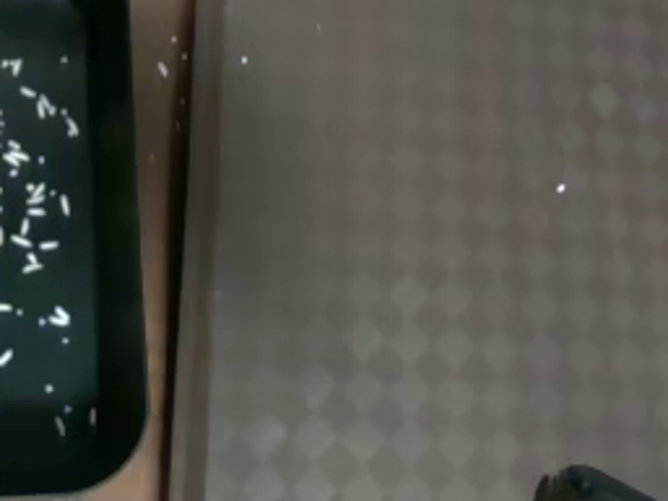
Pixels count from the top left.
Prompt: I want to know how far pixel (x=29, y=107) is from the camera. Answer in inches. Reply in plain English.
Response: I'd say 11.3 inches.

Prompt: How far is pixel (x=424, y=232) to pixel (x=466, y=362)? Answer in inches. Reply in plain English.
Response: 2.0 inches

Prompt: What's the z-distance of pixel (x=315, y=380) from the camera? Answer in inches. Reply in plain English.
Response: I'd say 12.0 inches.

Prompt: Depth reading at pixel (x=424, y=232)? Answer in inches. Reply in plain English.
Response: Depth: 13.2 inches.

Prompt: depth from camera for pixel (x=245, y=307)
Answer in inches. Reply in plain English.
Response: 11.8 inches or so.

